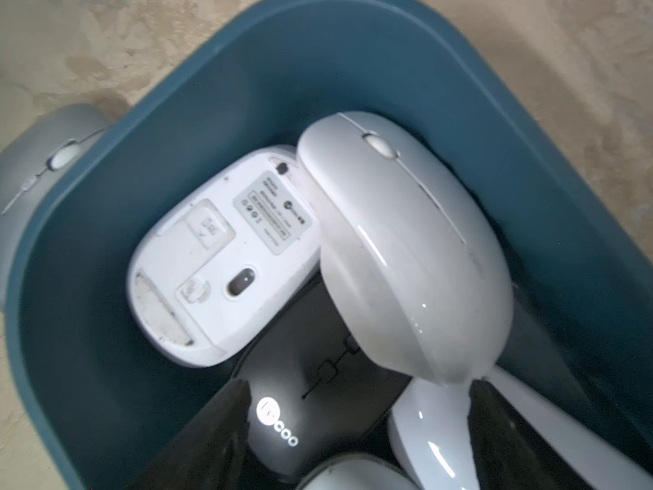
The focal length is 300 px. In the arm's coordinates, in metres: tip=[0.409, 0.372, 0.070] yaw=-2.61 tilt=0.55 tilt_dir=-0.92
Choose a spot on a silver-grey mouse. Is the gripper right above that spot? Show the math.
Silver-grey mouse: at (32, 164)
Where the gripper would land: (365, 367)
Offset right in the picture ~ -0.161 m
Offset up in the picture ~ 0.082 m
Picture right, in the arm's axes = (cos(yaw), sin(yaw)) = (cos(-2.61), sin(-2.61)) = (-0.862, -0.507)
Picture up, in the arm's axes = (-sin(yaw), cos(yaw)) = (0.507, -0.862)
Move = offset right * picture right + offset up * picture up = -0.161 * (-0.862, -0.507) + 0.082 * (0.507, -0.862) = (0.180, 0.011) m
New position = tip + move = (0.409, 0.372) + (0.180, 0.011) = (0.589, 0.383) m
Distance to move = sqrt(0.180**2 + 0.011**2) = 0.180 m
Lined up (within 0.02 m)? 0.180 >= 0.02, so no
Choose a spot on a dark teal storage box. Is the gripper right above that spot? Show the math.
Dark teal storage box: at (335, 47)
Where the gripper would land: (365, 367)
Offset right in the picture ~ -0.010 m
Offset up in the picture ~ 0.110 m
Picture right, in the arm's axes = (cos(yaw), sin(yaw)) = (cos(-2.61), sin(-2.61)) = (-0.862, -0.507)
Picture up, in the arm's axes = (-sin(yaw), cos(yaw)) = (0.507, -0.862)
Move = offset right * picture right + offset up * picture up = -0.010 * (-0.862, -0.507) + 0.110 * (0.507, -0.862) = (0.064, -0.090) m
New position = tip + move = (0.409, 0.372) + (0.064, -0.090) = (0.473, 0.282) m
Distance to move = sqrt(0.064**2 + (-0.090)**2) = 0.110 m
Lined up (within 0.02 m)? 0.110 >= 0.02, so no
